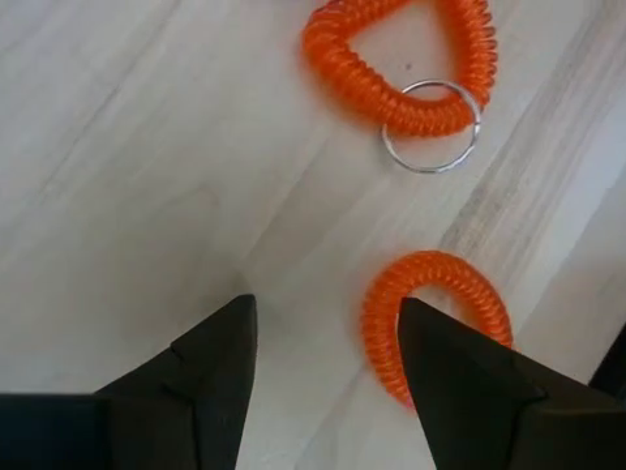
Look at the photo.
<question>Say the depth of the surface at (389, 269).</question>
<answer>5 in</answer>
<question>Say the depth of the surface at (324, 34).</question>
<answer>4 in</answer>
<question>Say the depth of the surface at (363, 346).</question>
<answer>5 in</answer>
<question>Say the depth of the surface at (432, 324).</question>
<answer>4 in</answer>
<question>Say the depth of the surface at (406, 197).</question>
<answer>5 in</answer>
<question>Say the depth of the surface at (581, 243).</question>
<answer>6 in</answer>
